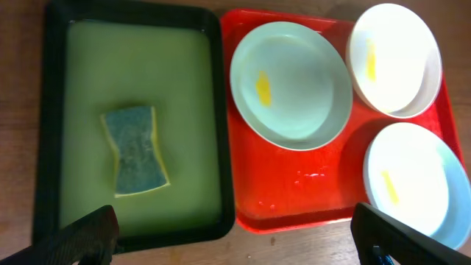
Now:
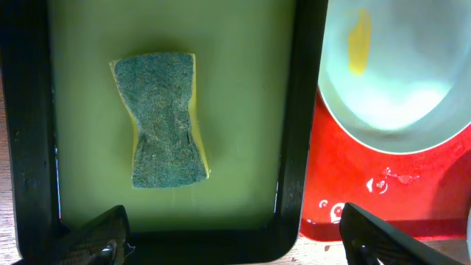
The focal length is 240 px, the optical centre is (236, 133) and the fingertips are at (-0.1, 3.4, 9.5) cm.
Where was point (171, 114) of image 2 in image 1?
[140, 141]
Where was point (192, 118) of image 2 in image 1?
[154, 144]
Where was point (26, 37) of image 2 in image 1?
[51, 105]
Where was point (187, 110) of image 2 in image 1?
[150, 139]
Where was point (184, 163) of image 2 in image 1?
[150, 172]
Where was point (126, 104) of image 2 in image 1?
[111, 139]
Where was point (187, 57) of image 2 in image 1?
[148, 107]
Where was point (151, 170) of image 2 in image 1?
[128, 180]
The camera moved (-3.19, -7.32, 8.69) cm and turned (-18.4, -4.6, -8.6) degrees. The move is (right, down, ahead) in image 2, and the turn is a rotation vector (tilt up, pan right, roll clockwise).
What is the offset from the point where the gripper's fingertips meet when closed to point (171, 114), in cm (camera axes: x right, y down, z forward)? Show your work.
Match in image 1: (140, 141)
Lens distortion: small
Without the rotation = (140, 141) rotated by (18.4, 4.6, 8.6) degrees = (163, 49)
Shift in y = 49 - 114 = -65 px
Pixels from centre = 49 - 133 = -84 px
Depth = (focal length * move down - pixels from centre * move ahead) / shift = (240 * (-7.32) - (-84) * 8.69) / (-65) = (-1756.8 - (-729.96)) / (-65) = -1026.84 / (-65) = 15.8 cm
Right of the camera = (x - centre x) * depth / focal length = (171 - 236) * 15.8 / 240 = -4.3 cm
Down from the camera = (y - centre y) * depth / focal length = (114 - 133) * 15.8 / 240 = -1.3 cm
From the fingertips = (right, down, depth) - fingertips = (-4.3, -1.3, 15.8) - (-0.1, 3.4, 9.5) = (-4.2, -4.7, 6.3) cm
Between the fingers? no
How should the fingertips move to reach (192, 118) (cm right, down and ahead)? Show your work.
Match in image 1: (154, 144)
Lens distortion: small
Without the rotation = (154, 144) rotated by (18.4, 4.6, 8.6) degrees = (177, 55)
Shift in y = 55 - 118 = -63 px
Pixels from centre = 55 - 133 = -78 px
Depth = (focal length * move down - pixels from centre * move ahead) / shift = (240 * (-7.32) - (-78) * 8.69) / (-63) = (-1756.8 - (-677.82)) / (-63) = -1078.98 / (-63) = 17.1 cm
Right of the camera = (x - centre x) * depth / focal length = (192 - 236) * 17.1 / 240 = -3.1 cm
Down from the camera = (y - centre y) * depth / focal length = (118 - 133) * 17.1 / 240 = -1.1 cm
From the fingertips = (right, down, depth) - fingertips = (-3.1, -1.1, 17.1) - (-0.1, 3.4, 9.5) = (-3.0, -4.5, 7.6) cm
Between the fingers? no
